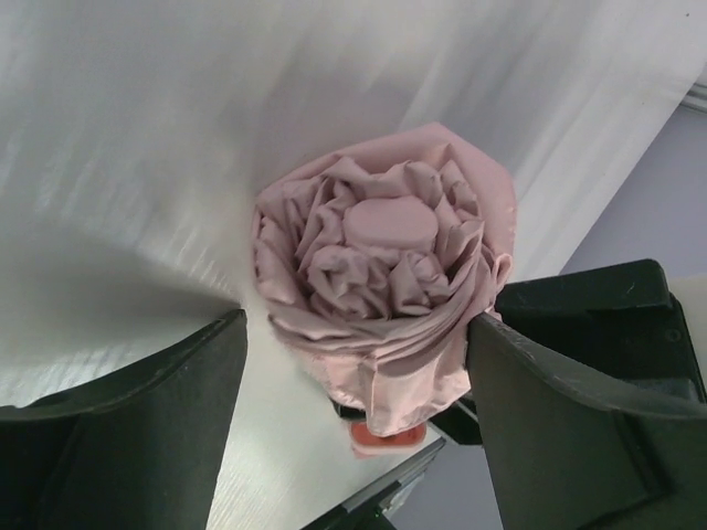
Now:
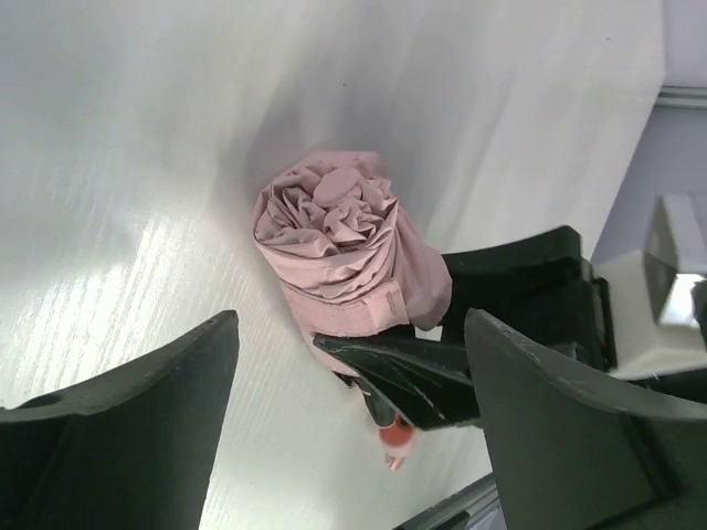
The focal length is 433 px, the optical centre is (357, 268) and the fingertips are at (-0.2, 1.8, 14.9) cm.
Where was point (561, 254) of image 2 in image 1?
[654, 301]
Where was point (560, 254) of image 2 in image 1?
[653, 301]
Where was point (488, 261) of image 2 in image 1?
[558, 300]
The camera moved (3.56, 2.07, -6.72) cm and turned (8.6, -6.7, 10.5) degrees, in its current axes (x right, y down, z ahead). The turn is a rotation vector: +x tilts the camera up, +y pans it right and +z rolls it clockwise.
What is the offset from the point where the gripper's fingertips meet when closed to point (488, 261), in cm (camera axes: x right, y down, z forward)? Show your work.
In image 1: (558, 300)
Lens distortion: small
Without the rotation = (558, 300) rotated by (-8.6, 6.7, -10.5) degrees = (636, 325)
Disparity in x = 636 - 488 = 148 px
Pixels from centre = 636 - 357 = 279 px
Depth = (focal length * move right - pixels from centre * move ahead) / disparity = (433 * 3.56 - 279 * (-6.72)) / 148 = (1541.48 - (-1874.88)) / 148 = 3416.36 / 148 = 23.1 cm
Right of the camera = (x - centre x) * depth / focal length = (488 - 357) * 23.1 / 433 = 7.0 cm
Down from the camera = (y - centre y) * depth / focal length = (261 - 268) * 23.1 / 433 = -0.4 cm
From the fingertips = (right, down, depth) - fingertips = (7.0, -0.4, 23.1) - (-0.2, 1.8, 14.9) = (7.2, -2.2, 8.2) cm
Is that point where the fingertips would close? no
